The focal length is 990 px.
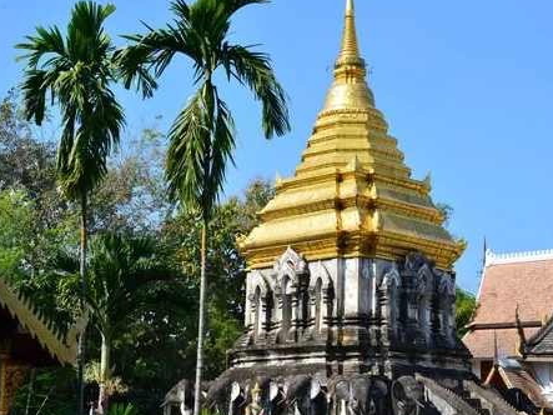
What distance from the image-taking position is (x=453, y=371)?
23.9 m

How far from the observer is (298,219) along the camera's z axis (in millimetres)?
24530

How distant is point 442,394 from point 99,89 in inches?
387

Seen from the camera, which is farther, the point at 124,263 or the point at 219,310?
the point at 219,310

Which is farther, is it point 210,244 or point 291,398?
point 210,244

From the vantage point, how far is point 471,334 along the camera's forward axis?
38044mm

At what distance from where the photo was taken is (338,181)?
24.4 metres

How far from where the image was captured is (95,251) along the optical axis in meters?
21.0

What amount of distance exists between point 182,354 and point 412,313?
45.2ft

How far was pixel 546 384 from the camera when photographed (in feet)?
117

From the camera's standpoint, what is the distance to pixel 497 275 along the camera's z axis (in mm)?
39533

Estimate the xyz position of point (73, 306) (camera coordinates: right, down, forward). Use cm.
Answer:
(-437, 213, 2146)

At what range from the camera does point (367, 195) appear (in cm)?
2389

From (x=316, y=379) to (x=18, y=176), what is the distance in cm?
1889

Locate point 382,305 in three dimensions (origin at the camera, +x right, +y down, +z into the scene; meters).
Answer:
(2.43, 2.25, 22.79)

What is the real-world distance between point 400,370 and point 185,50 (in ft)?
32.4

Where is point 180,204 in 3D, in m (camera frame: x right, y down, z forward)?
(-1.54, -0.05, 16.02)

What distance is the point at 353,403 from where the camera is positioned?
2035cm

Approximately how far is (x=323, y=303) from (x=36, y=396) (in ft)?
24.3

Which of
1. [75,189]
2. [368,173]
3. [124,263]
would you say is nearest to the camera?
[75,189]

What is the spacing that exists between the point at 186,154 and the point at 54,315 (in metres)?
7.81

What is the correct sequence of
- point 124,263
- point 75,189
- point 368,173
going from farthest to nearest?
point 368,173 → point 124,263 → point 75,189
